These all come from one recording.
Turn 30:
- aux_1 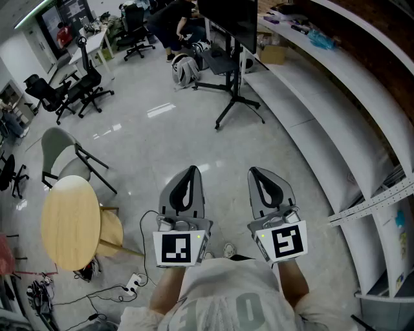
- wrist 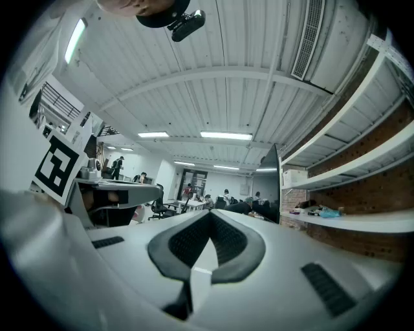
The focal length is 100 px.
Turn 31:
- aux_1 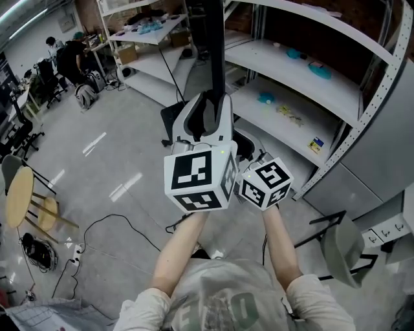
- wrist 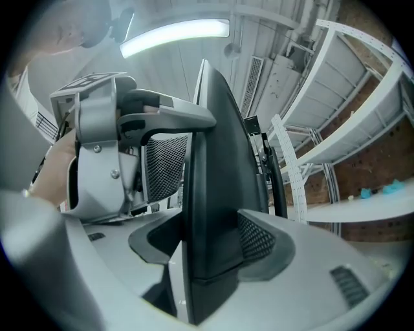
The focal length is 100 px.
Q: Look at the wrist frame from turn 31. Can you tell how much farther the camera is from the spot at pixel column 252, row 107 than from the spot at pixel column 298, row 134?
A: 0.55 m
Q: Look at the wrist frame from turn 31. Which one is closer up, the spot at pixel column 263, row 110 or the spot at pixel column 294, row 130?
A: The spot at pixel column 294, row 130
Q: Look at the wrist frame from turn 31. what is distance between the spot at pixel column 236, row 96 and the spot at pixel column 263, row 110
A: 0.56 m
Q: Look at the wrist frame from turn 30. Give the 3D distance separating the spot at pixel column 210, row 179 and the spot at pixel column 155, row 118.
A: 3.54 m
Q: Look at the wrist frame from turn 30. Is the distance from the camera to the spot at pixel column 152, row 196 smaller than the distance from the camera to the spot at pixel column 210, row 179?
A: Yes
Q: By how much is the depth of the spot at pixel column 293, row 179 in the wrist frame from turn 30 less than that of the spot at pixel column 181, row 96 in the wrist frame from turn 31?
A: 0.40 m
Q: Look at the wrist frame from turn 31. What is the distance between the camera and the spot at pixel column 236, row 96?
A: 1.56 m
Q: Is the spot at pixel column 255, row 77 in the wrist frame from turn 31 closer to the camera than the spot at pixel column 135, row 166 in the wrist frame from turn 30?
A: Yes
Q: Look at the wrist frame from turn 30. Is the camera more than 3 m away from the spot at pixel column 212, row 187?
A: Yes
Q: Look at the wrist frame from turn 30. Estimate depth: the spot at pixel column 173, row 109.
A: 2.12 m
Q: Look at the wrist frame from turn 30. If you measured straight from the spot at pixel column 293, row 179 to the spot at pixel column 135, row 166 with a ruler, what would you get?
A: 6.13 m
